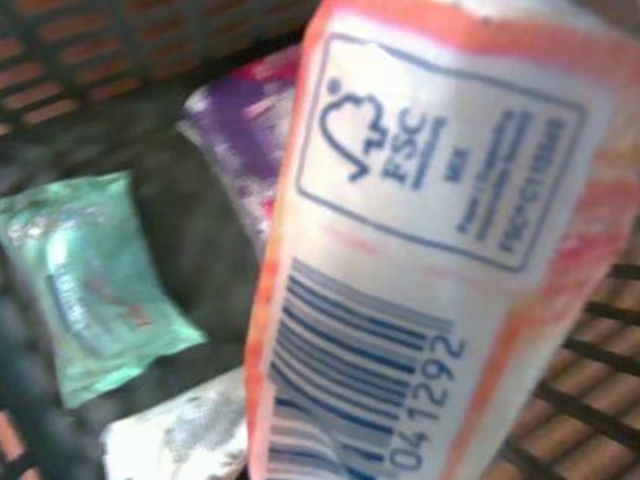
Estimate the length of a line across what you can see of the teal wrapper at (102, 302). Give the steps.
Real size ≈ 11.9 cm
Edge pixels: (46, 184), (136, 375)
Size in the image = √((136 - 46)² + (375 - 184)²) = 211 px
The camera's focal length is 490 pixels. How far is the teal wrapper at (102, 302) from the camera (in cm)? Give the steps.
Distance = focal length · real size / size in the image = 490 · 11.9 / 211 = 27.6 cm
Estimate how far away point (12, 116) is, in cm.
25.7
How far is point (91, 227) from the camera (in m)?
0.264
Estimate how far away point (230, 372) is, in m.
0.304
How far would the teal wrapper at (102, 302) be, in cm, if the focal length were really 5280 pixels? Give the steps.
Distance = focal length · real size / size in the image = 5280 · 11.9 / 211 = 297.8 cm
